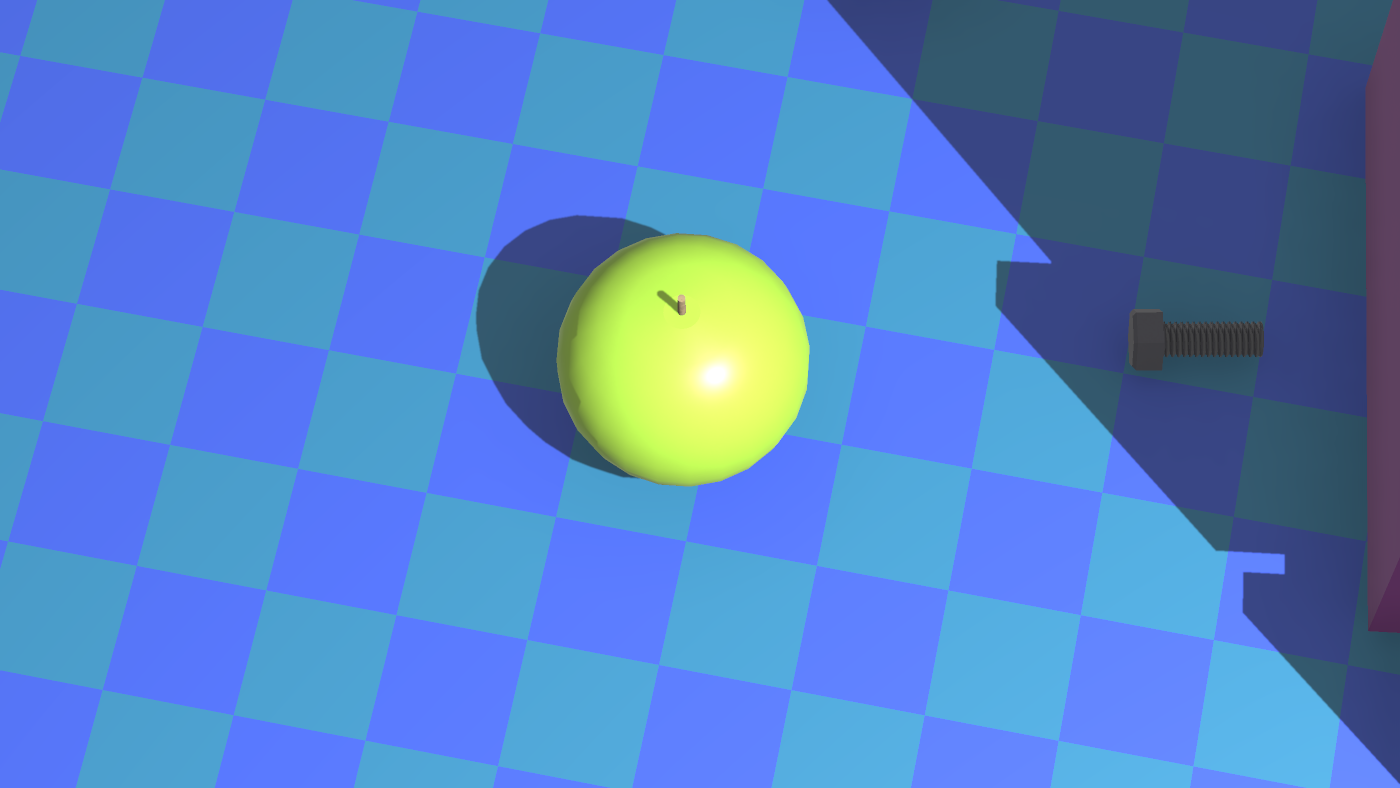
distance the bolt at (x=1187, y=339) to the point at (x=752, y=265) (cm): 15
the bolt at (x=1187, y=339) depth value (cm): 128
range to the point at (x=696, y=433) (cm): 122
